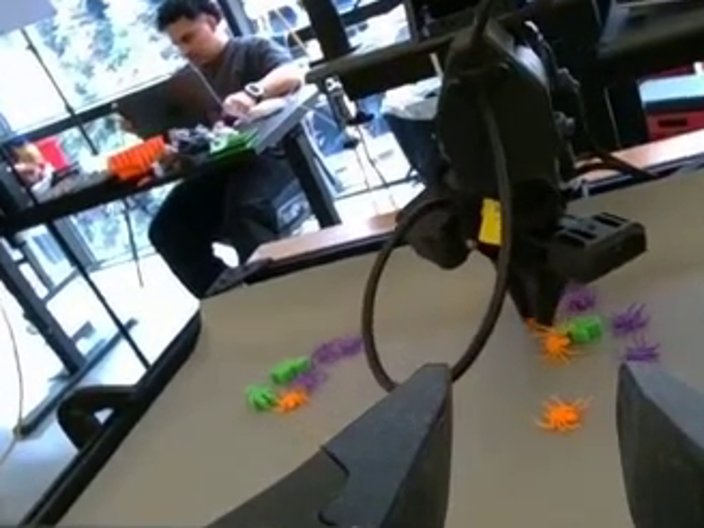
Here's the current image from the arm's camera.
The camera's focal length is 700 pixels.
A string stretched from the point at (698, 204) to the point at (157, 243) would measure 2.2 m.
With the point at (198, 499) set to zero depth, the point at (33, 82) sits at 2.8 m.
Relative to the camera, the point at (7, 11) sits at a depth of 2.9 m.
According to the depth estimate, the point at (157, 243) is 2.5 m from the camera.
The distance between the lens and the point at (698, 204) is 0.5 m.
